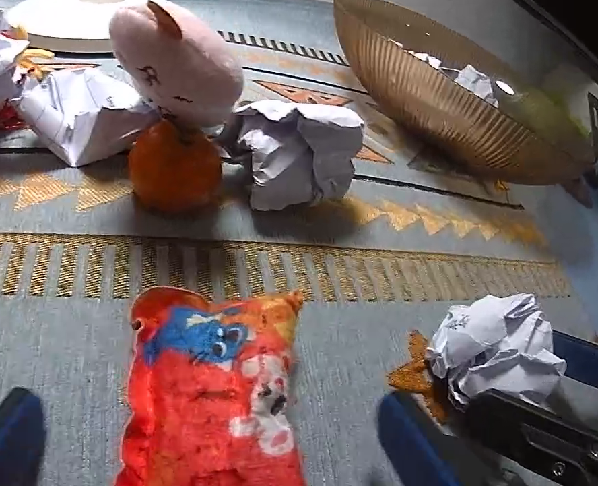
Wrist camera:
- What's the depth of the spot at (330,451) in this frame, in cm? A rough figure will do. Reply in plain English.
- Close to 13 centimeters.
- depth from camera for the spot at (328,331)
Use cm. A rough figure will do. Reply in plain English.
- I'd estimate 16 centimeters.
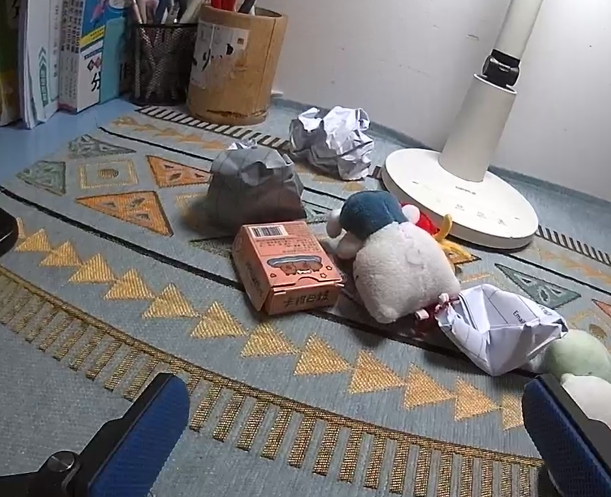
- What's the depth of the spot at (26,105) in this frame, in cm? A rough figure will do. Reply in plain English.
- Close to 31 centimeters.
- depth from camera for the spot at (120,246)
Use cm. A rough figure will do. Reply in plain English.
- I'd estimate 22 centimeters.
